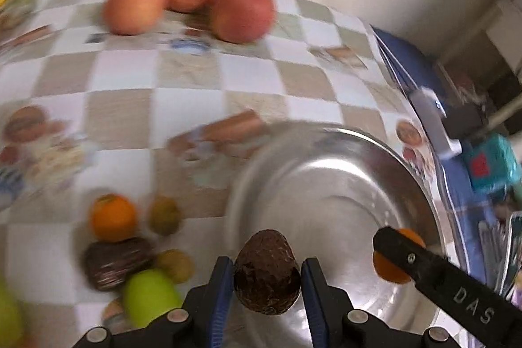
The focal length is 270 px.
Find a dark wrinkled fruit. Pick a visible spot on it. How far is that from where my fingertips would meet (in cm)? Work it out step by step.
Where the fingertips would meet: at (263, 263), depth: about 13.1 cm
Dark wrinkled fruit: at (267, 278), depth: about 11.9 cm
Ahead = object depth - fingertip depth = 11.9 - 13.1 = -1.2 cm
Right of the fingertips: about 0.2 cm
Down from the fingertips: about 0.4 cm
Total distance = sqrt(ahead^2 + right^2 + down^2) = sqrt((-1.2)^2 + 0.2^2 + 0.4^2) = 1.3 cm
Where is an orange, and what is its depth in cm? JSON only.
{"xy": [114, 217], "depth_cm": 15.8}
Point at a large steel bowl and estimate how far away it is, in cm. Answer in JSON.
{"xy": [326, 185], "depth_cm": 25.8}
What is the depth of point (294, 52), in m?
0.317
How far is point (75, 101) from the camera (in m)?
0.198
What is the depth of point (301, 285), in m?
0.119
